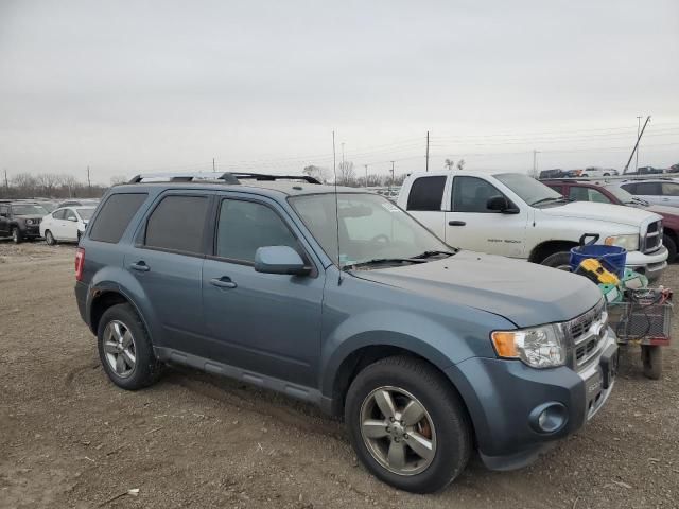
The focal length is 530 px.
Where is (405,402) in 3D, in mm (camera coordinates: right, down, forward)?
(380, 848, 3039)

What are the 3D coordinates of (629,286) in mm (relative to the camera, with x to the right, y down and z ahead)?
(2714, 303, 4961)

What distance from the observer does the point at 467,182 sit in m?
7.71

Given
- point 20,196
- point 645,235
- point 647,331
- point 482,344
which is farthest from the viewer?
point 20,196

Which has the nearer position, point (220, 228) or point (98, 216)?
point (220, 228)

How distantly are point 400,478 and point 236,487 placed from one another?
972 mm

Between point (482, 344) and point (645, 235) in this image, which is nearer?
point (482, 344)

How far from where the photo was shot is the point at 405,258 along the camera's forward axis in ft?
12.4

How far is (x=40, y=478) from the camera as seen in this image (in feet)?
10.8

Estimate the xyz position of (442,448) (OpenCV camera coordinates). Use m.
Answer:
(0.55, 1.04, 2.84)

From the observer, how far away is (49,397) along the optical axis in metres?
4.55

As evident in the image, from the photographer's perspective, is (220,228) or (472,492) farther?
(220,228)

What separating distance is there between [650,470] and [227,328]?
288 centimetres

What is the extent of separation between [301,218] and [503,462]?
1.94 meters

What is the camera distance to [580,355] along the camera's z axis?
2980 mm

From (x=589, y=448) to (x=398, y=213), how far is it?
2.22 metres

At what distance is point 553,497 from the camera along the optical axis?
3.01 metres

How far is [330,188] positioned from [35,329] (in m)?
4.74

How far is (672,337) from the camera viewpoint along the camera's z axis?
18.7ft

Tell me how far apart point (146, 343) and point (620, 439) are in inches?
144

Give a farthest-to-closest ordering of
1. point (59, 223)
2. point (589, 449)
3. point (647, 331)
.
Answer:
point (59, 223)
point (647, 331)
point (589, 449)

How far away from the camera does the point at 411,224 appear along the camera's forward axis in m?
4.46

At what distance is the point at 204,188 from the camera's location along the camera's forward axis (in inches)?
166
